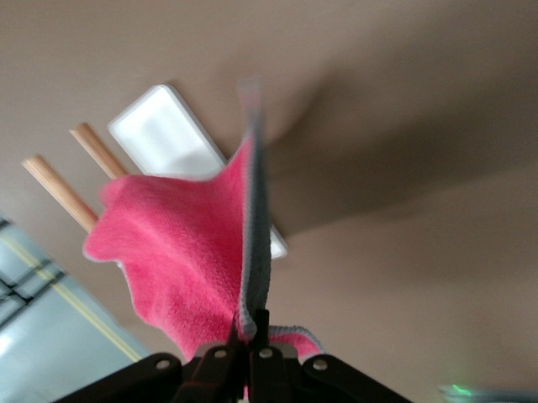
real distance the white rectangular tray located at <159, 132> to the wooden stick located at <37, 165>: 4.9 inches.
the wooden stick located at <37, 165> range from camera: 10.5 inches.
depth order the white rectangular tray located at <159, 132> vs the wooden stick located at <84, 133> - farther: The white rectangular tray.
